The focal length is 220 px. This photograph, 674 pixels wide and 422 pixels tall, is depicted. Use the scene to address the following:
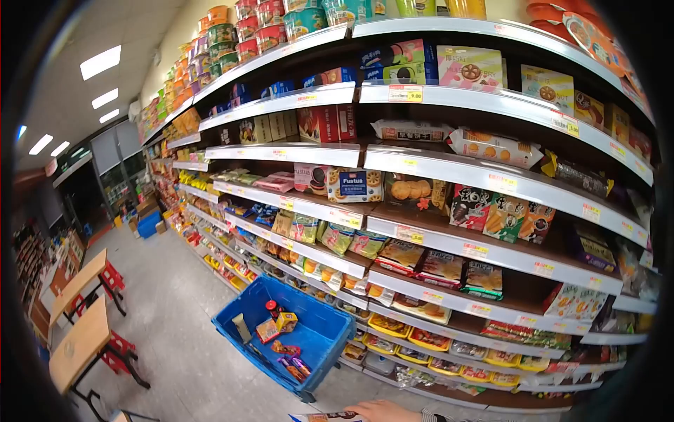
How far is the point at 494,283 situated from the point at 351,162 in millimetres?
557

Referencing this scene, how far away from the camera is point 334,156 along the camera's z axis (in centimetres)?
60.4

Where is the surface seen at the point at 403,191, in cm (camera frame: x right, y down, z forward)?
(17.7, -7.3, 56.6)

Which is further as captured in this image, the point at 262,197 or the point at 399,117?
the point at 262,197

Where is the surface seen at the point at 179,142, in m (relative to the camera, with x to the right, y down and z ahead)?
(-1.052, -0.502, 1.075)

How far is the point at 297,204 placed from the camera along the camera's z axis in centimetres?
69.2

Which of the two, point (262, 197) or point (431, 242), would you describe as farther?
point (262, 197)

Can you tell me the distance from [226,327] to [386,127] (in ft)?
3.674

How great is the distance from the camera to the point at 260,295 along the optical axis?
108.9 cm

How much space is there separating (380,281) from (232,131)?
0.846 metres

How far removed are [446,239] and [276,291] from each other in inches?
36.68

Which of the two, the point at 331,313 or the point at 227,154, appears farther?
the point at 331,313

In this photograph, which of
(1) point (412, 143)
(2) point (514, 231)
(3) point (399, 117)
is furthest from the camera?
(3) point (399, 117)

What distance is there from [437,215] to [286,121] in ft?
2.091

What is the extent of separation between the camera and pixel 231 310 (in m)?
0.939

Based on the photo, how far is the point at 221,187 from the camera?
3.073 feet

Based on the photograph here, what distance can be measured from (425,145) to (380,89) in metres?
0.231

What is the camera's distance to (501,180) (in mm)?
327

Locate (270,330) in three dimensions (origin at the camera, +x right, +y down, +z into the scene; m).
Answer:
(-0.375, 0.622, 1.037)

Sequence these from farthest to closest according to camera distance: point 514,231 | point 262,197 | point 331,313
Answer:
1. point 331,313
2. point 262,197
3. point 514,231

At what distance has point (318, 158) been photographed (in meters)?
0.608

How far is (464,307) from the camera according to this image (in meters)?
0.509

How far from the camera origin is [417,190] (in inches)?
21.24
